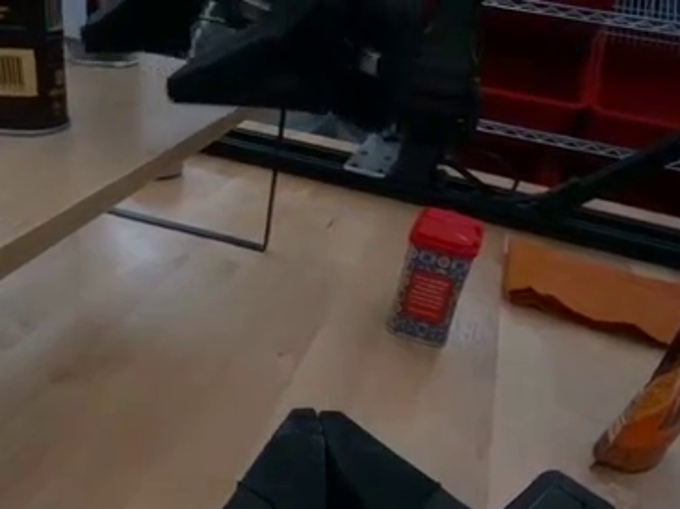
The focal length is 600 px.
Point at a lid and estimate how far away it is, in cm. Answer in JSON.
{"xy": [446, 233], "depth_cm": 41.1}
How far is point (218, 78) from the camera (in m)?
0.261
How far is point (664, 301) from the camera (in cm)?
52.5
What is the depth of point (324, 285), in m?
0.491
